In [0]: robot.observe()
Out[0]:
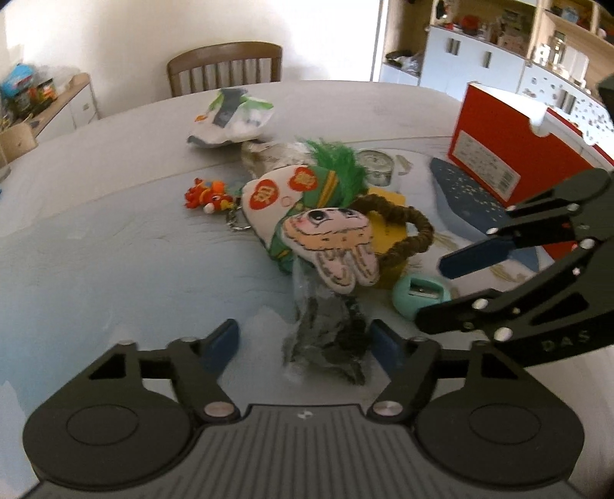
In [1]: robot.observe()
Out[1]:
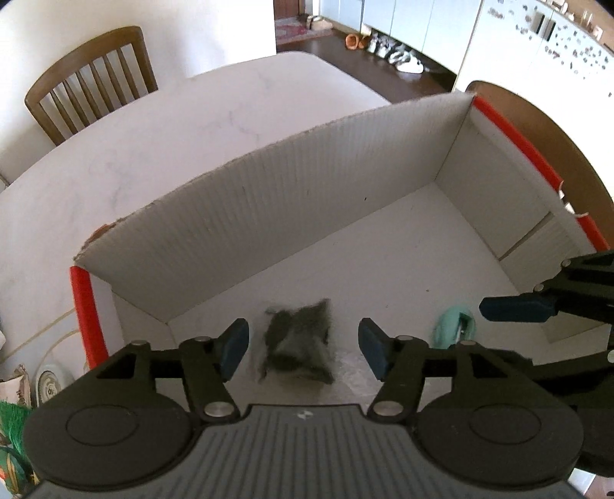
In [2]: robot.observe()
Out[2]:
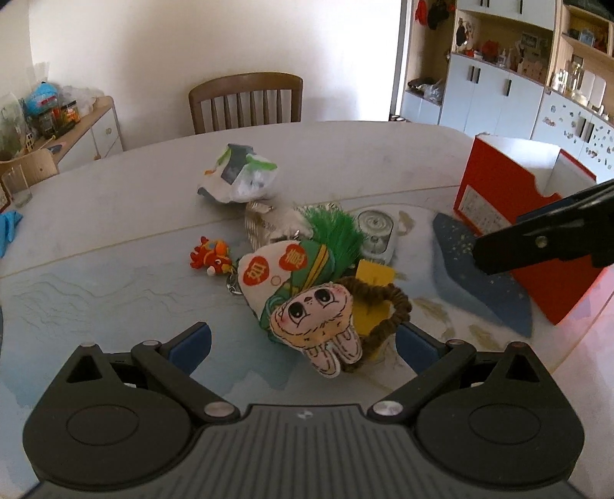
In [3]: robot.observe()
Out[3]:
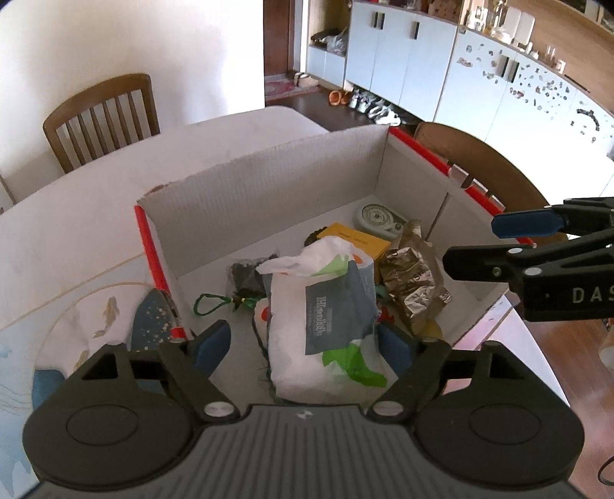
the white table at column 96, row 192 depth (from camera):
373mm
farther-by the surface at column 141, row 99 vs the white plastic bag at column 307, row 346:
722mm
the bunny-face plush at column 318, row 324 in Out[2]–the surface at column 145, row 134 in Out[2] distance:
1219mm
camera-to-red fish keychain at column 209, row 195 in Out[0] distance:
233mm
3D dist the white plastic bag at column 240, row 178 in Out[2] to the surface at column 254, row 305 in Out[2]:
140mm
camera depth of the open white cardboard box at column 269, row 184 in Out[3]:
275mm
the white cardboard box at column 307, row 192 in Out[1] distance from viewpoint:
172mm
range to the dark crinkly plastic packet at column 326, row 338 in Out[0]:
140mm
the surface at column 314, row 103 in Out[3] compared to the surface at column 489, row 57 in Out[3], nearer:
The surface at column 489, row 57 in Out[3]
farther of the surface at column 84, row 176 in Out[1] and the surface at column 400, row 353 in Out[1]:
The surface at column 84, row 176 in Out[1]
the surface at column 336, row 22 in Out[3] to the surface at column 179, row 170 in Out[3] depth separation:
1857mm
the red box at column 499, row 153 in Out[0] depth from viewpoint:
261mm
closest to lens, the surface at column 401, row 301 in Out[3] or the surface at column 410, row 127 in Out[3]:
The surface at column 401, row 301 in Out[3]
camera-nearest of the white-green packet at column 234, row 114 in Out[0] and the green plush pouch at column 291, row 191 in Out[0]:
The green plush pouch
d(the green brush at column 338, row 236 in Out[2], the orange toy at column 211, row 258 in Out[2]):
118mm
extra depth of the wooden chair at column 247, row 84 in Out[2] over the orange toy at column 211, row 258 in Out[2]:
711mm
